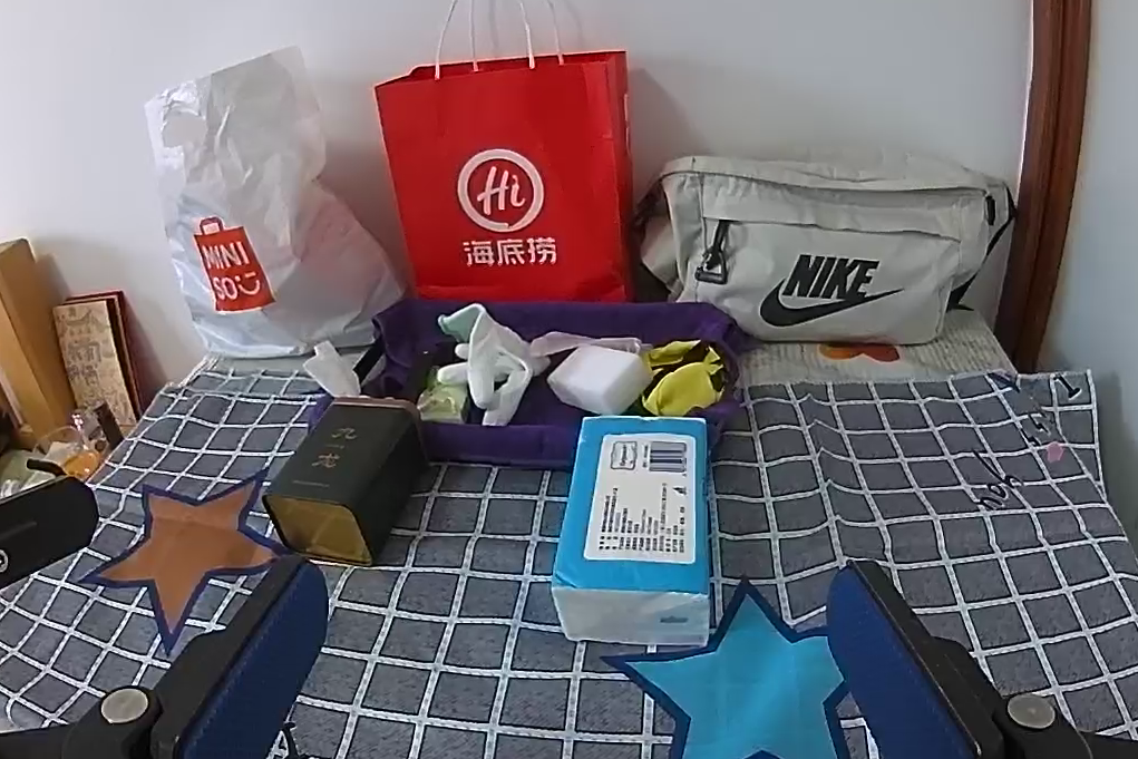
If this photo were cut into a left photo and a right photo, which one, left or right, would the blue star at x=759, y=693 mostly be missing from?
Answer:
Left
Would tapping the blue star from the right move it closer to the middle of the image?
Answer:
Yes
